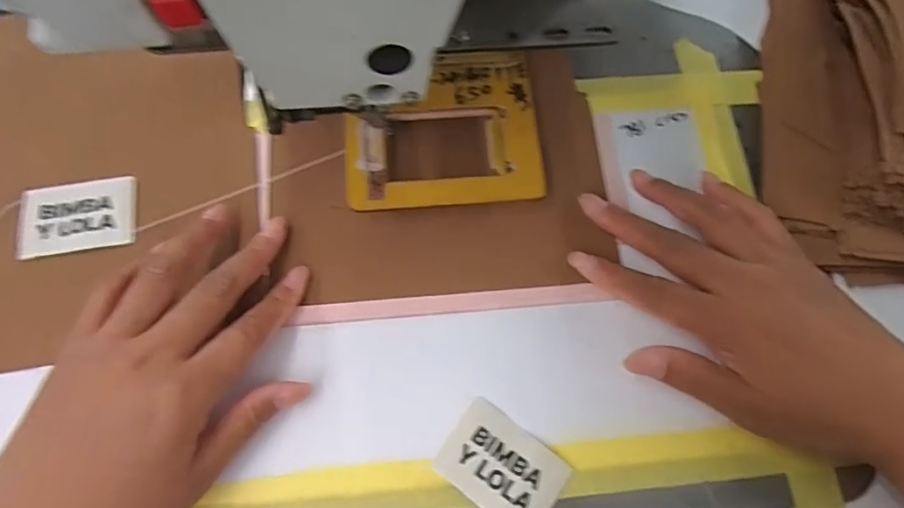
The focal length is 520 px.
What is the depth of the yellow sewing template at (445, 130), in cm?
29.3
